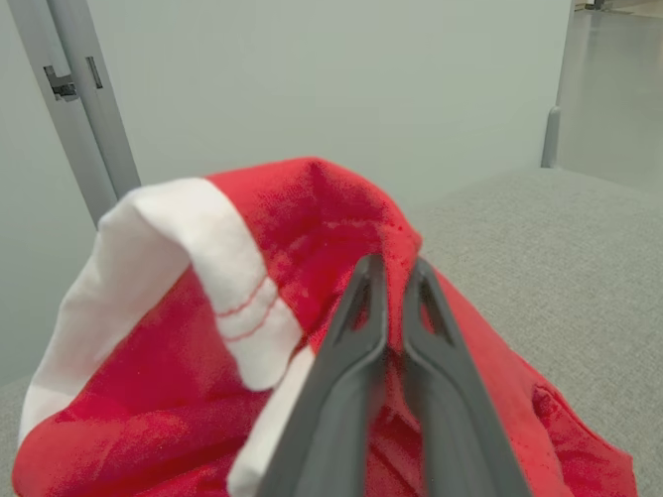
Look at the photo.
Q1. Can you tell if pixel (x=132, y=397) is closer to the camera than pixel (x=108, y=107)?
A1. Yes.

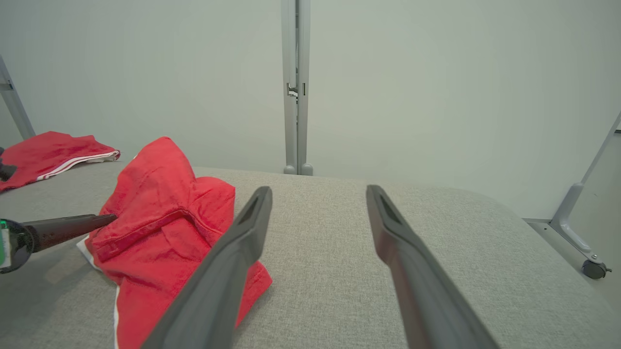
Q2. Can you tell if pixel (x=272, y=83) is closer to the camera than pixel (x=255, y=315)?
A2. No.

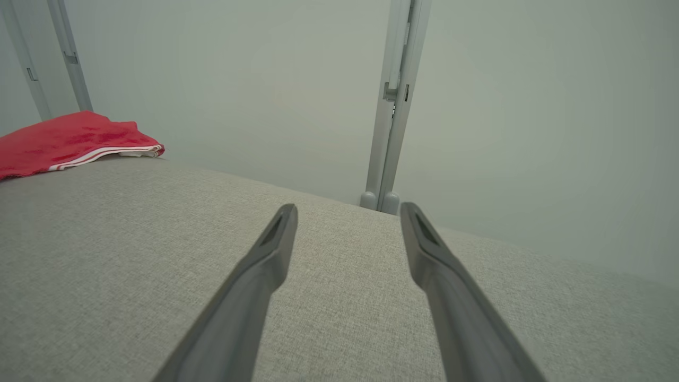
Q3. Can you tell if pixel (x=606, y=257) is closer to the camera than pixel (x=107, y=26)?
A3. Yes.

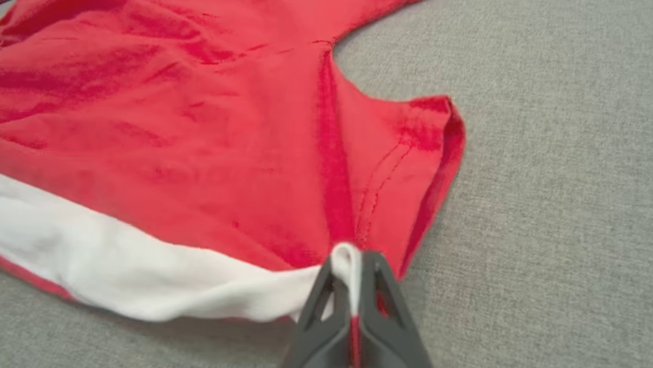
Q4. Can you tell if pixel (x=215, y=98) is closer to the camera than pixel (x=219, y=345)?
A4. No.

